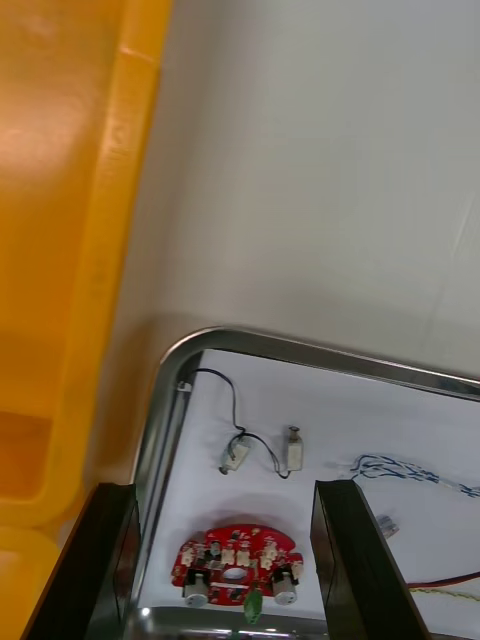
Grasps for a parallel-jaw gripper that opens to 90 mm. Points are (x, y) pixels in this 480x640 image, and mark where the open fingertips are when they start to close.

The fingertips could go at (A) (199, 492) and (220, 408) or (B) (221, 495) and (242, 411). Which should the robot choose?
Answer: B

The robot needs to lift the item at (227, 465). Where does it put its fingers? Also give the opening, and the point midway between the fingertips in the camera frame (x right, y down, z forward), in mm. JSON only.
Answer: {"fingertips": [[212, 438], [250, 467]], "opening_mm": 35, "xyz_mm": [1, 96, 264]}

